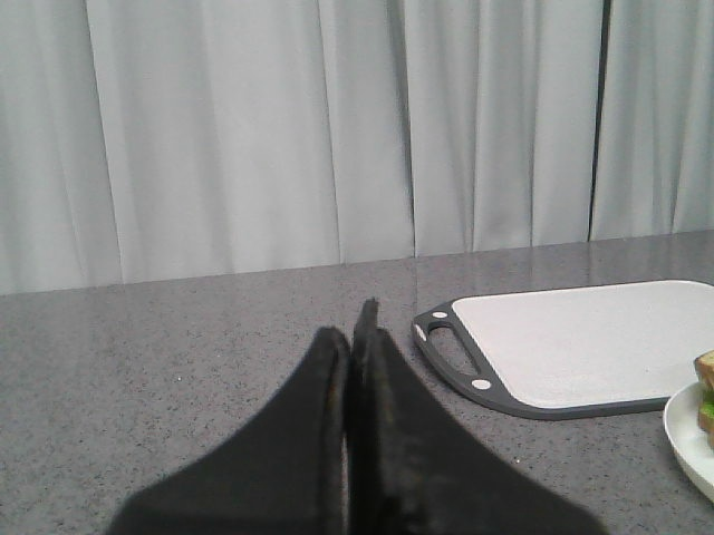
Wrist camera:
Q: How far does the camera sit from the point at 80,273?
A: Somewhere near 78.6 cm.
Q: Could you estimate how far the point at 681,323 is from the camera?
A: Approximately 54.4 cm.
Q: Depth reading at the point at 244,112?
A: Close to 75.5 cm.
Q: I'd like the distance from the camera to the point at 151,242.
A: 78.8 cm from the camera.
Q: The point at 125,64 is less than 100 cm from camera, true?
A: Yes.
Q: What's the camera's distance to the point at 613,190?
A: Roughly 86.1 cm from the viewpoint.
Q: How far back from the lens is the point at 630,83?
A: Estimated at 81.5 cm.
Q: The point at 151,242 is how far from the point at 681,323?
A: Roughly 66.6 cm.
